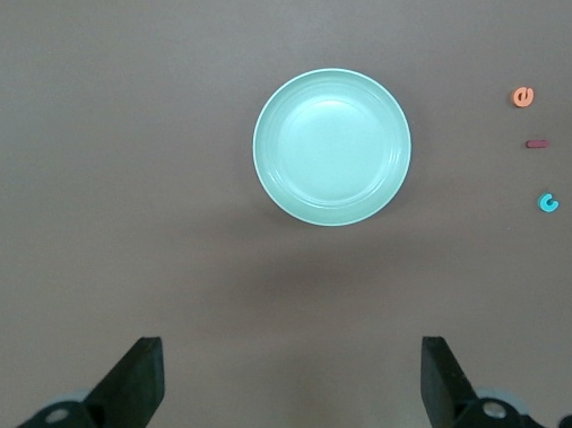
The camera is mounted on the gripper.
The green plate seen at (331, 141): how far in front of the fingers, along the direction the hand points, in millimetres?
409 millimetres

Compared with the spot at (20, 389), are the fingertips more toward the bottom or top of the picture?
Top

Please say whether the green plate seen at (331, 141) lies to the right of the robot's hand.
Yes

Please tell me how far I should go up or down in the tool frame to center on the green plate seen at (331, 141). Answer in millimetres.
78 millimetres up

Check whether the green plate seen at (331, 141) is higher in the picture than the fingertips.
Yes

